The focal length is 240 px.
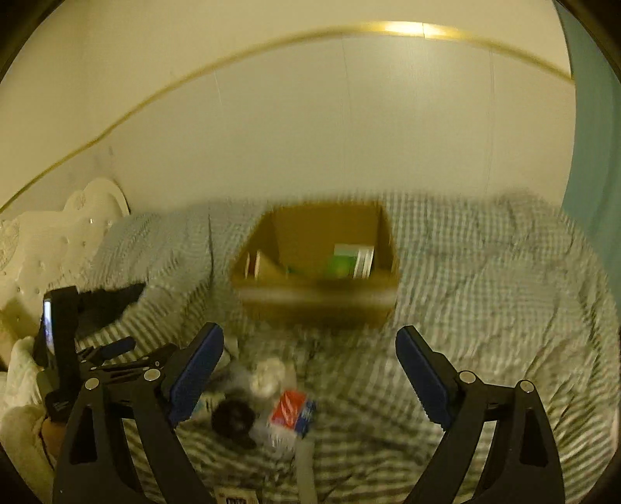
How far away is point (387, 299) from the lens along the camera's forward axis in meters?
0.352

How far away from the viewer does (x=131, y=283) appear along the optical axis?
62.6 centimetres

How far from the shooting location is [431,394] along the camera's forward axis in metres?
0.078

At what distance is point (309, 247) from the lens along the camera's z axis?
565mm

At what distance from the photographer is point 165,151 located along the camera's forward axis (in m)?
0.716

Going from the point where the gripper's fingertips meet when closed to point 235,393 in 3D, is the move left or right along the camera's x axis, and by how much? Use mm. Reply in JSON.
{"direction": "left", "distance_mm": 112}

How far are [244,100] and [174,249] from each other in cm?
50.2

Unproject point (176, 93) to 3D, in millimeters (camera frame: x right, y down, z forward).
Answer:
(-434, -554, 570)

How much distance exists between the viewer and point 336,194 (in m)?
0.665

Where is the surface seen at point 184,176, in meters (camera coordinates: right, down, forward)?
(-0.446, -0.304, 0.758)

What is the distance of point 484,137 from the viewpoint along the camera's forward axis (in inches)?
17.55

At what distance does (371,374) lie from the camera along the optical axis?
1.068ft

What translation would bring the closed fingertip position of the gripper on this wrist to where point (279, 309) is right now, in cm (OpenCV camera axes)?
(-4.9, 4.9, 27.9)

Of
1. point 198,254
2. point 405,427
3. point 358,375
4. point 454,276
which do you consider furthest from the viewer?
point 198,254

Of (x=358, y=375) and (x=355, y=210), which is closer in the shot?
(x=358, y=375)

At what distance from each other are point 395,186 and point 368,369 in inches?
18.76

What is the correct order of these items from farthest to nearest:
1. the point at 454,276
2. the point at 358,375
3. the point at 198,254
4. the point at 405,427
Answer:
the point at 198,254
the point at 454,276
the point at 358,375
the point at 405,427

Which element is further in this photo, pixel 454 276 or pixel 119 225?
pixel 119 225

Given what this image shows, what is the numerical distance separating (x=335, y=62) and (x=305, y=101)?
136mm

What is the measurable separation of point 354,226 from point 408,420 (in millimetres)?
399

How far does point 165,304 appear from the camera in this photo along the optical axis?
1.467ft

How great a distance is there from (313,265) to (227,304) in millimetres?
223

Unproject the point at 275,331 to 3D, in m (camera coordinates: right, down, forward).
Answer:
(-0.059, 0.135, 0.437)

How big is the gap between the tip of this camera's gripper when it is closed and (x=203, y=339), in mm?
59

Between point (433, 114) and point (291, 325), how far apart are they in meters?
0.589

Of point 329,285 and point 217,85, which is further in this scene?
point 217,85

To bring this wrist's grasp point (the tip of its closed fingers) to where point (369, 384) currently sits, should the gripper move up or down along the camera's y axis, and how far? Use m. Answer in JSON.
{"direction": "down", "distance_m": 0.145}
